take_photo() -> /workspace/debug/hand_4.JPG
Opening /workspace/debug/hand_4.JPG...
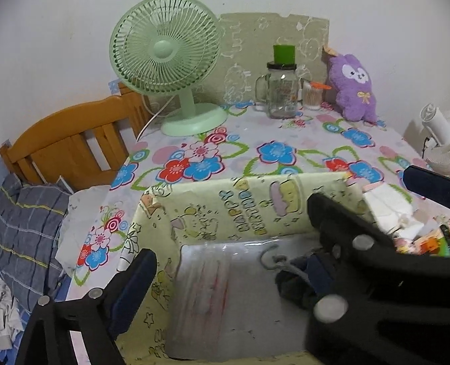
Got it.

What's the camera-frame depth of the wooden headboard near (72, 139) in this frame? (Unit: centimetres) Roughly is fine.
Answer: 60
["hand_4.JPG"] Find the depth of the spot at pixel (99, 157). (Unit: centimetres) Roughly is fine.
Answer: 69
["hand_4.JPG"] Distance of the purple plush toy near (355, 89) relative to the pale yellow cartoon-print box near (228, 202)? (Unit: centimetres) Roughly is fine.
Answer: 50
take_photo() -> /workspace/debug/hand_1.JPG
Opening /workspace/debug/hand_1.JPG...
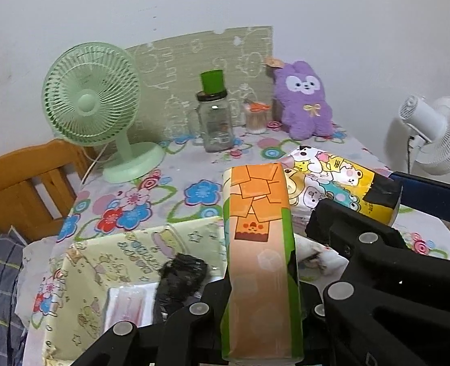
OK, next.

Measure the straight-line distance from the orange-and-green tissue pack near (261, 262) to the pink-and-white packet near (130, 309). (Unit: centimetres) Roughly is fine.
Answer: 28
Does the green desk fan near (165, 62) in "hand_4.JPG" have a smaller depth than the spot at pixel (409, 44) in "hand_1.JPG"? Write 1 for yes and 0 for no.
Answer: 1
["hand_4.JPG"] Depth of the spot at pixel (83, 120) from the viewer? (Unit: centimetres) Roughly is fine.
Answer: 56
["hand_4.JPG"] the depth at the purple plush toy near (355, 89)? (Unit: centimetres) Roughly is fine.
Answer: 42
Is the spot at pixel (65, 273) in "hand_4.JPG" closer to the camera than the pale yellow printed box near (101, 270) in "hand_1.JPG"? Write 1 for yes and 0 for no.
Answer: 0
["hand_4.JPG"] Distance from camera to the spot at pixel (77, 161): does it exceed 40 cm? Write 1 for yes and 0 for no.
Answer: 1
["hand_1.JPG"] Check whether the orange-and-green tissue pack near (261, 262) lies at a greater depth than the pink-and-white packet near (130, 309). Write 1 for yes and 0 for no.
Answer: 0
